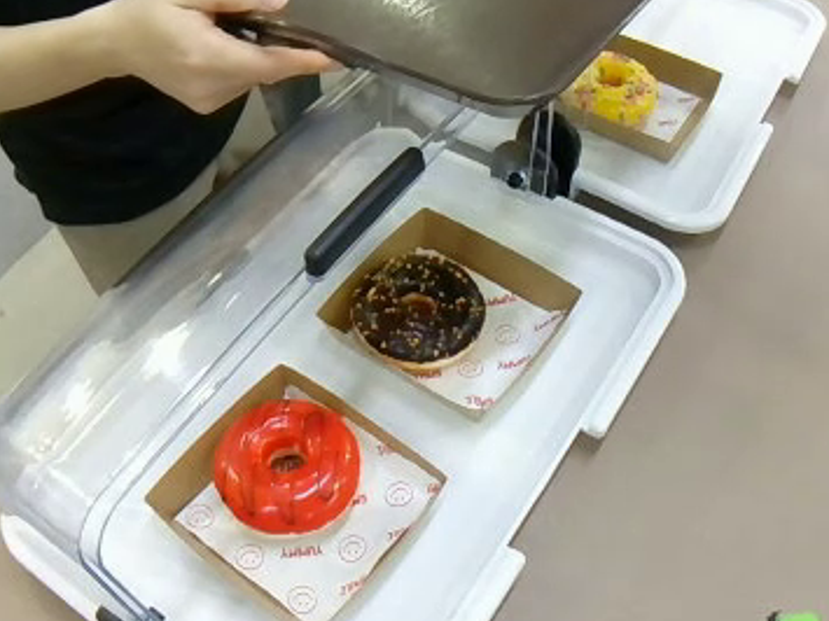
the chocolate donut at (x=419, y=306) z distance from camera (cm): 59
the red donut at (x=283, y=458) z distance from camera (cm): 52
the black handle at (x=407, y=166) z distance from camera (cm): 42
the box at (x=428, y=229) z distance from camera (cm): 63
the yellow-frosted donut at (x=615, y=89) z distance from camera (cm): 72
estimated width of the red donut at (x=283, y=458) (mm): 88
